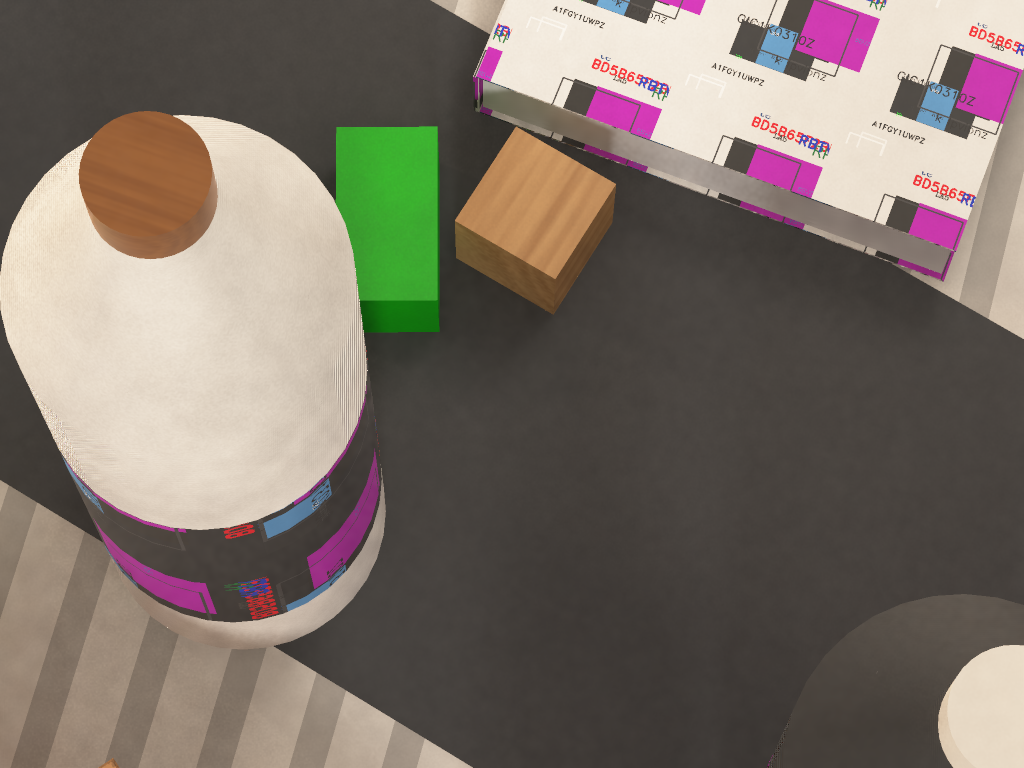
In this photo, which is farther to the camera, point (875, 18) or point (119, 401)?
point (875, 18)

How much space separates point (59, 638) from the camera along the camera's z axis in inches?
41.04

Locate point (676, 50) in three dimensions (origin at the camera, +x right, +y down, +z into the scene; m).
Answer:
(0.052, -0.106, 1.065)

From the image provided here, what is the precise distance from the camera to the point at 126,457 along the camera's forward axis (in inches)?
32.64

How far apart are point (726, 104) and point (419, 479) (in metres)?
0.153

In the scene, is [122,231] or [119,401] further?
[119,401]

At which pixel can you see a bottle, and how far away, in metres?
[203, 372], 0.800 metres

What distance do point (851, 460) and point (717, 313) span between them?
0.064 meters

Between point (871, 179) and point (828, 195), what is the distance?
0.048 ft

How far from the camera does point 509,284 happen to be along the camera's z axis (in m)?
1.070

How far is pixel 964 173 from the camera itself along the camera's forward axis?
1053 mm

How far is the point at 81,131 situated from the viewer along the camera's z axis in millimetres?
1089

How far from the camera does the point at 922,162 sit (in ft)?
3.459

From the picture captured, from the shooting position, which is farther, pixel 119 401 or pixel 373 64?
pixel 373 64

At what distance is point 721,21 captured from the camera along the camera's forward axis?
1.067m

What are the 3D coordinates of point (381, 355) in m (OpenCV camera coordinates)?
(-0.041, -0.009, 1.068)

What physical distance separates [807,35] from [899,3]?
3.2cm

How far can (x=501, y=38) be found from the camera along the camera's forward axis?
106.6cm
